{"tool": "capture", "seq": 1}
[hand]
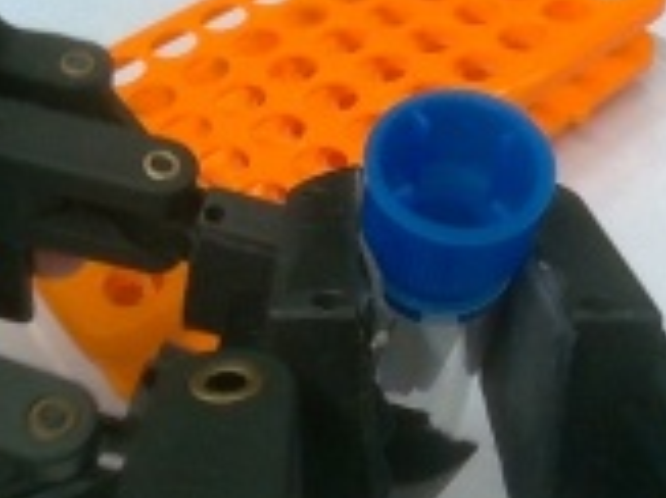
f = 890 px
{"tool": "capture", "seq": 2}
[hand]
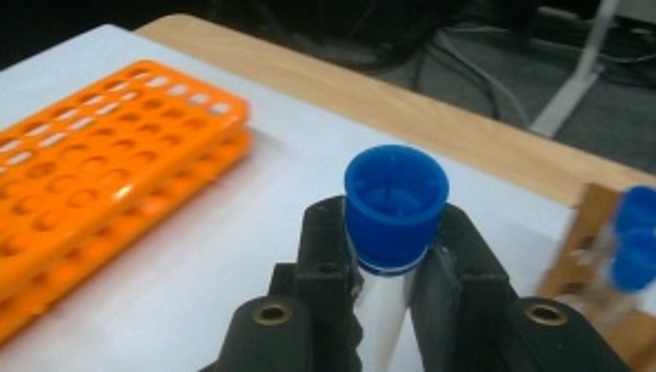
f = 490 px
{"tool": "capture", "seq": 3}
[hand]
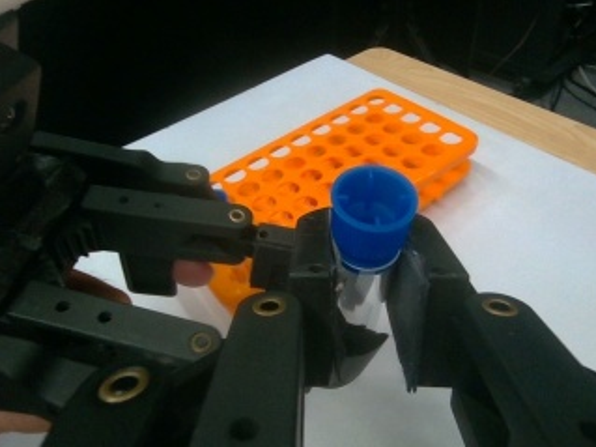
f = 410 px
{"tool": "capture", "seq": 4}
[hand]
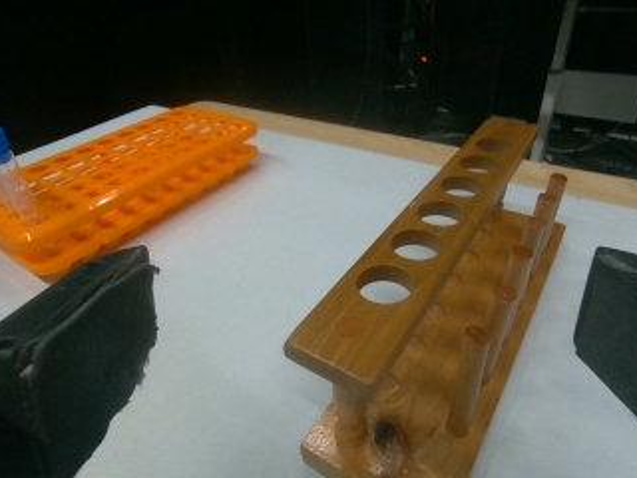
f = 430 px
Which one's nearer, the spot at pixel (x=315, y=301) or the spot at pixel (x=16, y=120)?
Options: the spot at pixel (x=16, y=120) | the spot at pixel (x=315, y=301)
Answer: the spot at pixel (x=315, y=301)
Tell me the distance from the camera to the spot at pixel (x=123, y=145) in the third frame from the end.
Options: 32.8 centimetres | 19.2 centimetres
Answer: 32.8 centimetres
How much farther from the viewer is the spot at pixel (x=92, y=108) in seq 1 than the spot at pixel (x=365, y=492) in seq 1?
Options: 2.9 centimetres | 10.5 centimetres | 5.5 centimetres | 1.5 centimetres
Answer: 5.5 centimetres
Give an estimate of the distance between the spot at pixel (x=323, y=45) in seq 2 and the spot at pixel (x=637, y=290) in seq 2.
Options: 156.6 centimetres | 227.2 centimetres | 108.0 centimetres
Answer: 156.6 centimetres
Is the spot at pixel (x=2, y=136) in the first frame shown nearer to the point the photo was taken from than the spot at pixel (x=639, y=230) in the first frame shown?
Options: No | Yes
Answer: Yes
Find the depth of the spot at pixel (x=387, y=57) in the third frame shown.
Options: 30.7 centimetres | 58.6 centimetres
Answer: 58.6 centimetres
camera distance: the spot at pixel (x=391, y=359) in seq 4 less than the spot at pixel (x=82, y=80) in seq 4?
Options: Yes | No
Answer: Yes
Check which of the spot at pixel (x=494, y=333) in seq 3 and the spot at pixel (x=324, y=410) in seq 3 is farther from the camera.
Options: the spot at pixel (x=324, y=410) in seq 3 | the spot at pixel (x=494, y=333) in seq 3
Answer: the spot at pixel (x=324, y=410) in seq 3
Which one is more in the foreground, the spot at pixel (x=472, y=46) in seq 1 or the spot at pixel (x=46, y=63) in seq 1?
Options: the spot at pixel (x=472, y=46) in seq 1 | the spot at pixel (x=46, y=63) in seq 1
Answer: the spot at pixel (x=46, y=63) in seq 1
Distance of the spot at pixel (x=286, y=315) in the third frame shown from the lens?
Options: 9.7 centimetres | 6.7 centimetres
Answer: 6.7 centimetres
